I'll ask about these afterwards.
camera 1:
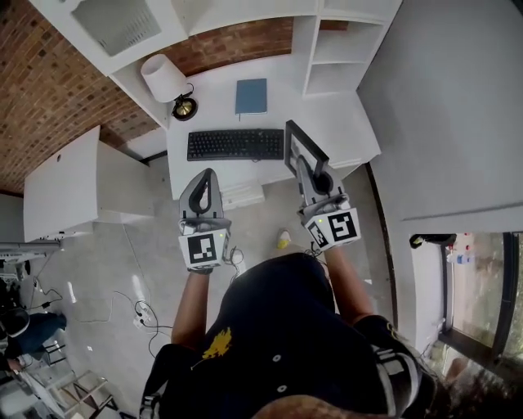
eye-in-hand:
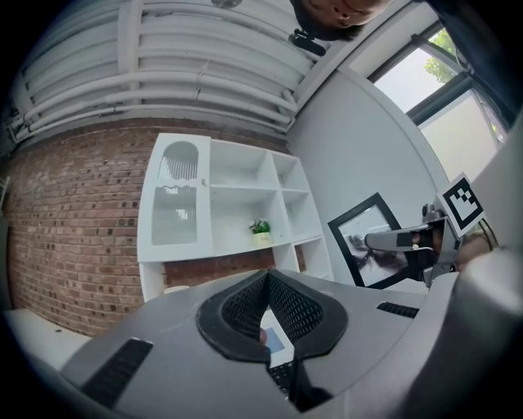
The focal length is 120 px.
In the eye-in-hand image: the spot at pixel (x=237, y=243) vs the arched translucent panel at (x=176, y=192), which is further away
spot at pixel (x=237, y=243)

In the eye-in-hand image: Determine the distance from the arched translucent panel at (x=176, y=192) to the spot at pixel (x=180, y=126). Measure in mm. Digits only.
999

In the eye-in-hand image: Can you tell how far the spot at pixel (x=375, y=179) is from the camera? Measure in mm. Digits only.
743

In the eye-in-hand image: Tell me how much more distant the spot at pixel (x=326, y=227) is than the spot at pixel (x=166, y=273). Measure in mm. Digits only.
563

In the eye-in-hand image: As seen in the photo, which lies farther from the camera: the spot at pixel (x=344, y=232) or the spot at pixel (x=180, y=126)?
spot at pixel (x=180, y=126)

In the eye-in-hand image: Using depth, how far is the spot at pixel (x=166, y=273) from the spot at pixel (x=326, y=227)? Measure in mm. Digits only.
1351

